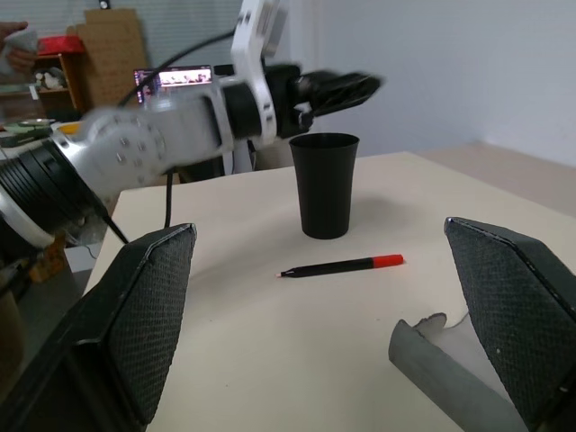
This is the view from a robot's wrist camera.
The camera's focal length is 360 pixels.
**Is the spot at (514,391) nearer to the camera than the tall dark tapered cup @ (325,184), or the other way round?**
The spot at (514,391)

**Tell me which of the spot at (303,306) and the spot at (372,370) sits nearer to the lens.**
The spot at (372,370)

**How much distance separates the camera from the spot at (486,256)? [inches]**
Around 3.2 inches

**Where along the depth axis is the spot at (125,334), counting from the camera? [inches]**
Around 2.4 inches

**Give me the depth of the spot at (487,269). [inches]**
Around 3.2 inches

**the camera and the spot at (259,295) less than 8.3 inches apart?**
No

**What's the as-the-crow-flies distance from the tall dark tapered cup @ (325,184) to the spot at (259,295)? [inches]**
Around 5.6 inches

